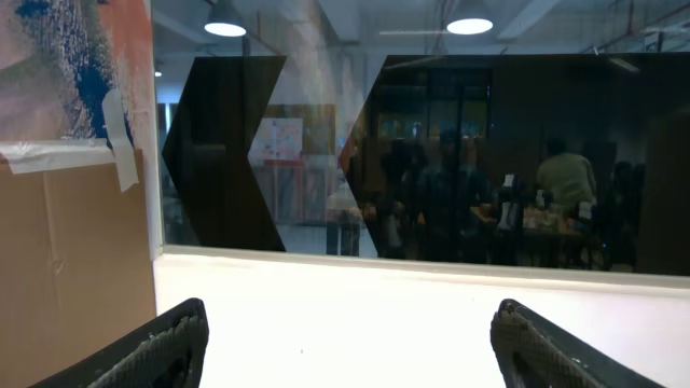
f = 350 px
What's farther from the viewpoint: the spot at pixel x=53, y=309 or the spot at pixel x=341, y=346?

The spot at pixel x=341, y=346 is the more distant one.

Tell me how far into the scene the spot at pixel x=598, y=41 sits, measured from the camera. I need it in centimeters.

The spot at pixel x=598, y=41 sits about 64.5 centimeters away.

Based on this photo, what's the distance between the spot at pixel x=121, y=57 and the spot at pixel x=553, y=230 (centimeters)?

About 92.9 centimeters apart.

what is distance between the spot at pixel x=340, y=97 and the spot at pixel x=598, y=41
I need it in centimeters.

That's roughly 49.7 centimeters.

